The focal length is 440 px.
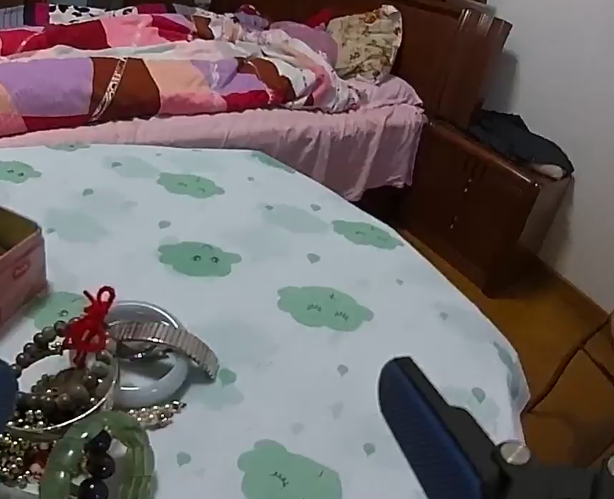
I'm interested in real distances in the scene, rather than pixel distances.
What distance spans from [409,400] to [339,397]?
0.176 meters

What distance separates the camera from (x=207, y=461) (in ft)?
0.671

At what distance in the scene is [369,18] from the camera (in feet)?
5.625

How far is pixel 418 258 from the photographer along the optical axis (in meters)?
0.414

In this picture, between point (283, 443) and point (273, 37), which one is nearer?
point (283, 443)

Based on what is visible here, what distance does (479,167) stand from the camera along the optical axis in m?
1.475

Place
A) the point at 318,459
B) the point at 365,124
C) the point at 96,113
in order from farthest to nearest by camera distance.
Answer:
the point at 365,124 → the point at 96,113 → the point at 318,459

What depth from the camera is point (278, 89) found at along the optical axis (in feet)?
4.236

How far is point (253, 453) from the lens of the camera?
0.216 meters

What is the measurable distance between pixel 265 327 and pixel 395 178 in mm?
1418

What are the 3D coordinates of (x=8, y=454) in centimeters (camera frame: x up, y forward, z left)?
(-10.3, 15.9, 13.6)

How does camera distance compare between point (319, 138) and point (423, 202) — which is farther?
point (423, 202)

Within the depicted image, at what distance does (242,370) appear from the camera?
0.263m

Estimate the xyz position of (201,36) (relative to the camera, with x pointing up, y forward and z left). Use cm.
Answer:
(79.2, 146.2, 35.8)

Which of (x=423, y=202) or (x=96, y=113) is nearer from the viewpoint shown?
(x=96, y=113)

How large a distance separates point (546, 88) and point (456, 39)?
427 millimetres

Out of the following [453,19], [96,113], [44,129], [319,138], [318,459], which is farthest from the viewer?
[453,19]

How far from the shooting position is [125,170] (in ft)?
1.414

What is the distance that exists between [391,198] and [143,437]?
1.659m

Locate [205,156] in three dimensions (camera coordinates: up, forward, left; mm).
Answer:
(109, 495, 117)

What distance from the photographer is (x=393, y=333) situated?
31.6 centimetres

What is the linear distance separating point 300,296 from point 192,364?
0.107 metres

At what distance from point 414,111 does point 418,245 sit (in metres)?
0.513
